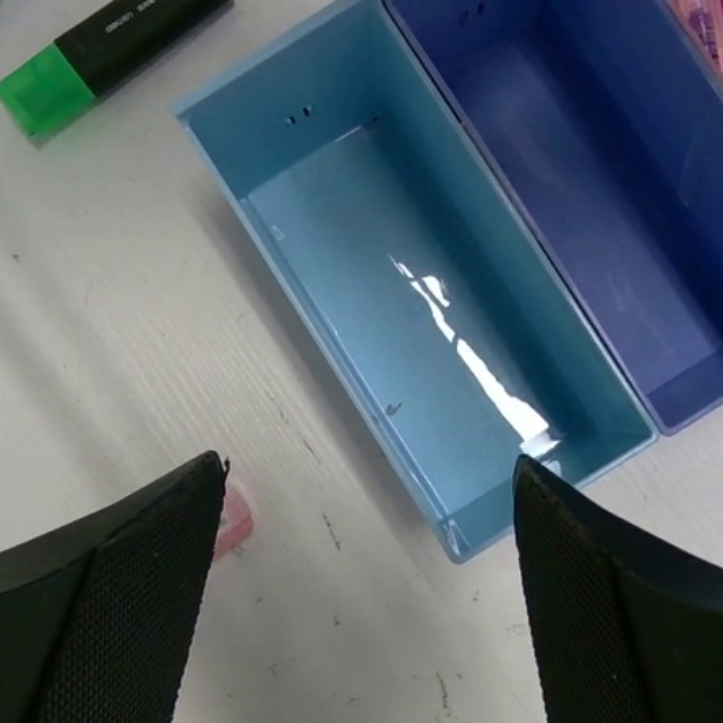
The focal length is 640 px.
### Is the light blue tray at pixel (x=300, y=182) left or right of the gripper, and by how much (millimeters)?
Around 33 mm left.

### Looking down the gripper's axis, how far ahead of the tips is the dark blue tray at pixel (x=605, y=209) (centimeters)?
Estimated 14.5 cm.

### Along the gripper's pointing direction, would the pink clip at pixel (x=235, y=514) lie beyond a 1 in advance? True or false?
true

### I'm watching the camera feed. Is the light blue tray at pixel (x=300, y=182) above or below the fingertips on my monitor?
In the frame, the light blue tray at pixel (x=300, y=182) is above the fingertips.

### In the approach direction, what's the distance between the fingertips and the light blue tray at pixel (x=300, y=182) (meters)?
Roughly 0.156 m ahead of the tips.

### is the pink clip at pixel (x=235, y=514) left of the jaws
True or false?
true

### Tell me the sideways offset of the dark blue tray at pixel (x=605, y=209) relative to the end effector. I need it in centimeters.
Roughly 9.3 cm right for the dark blue tray at pixel (x=605, y=209).

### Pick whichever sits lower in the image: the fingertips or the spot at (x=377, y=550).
The spot at (x=377, y=550) is lower in the image.

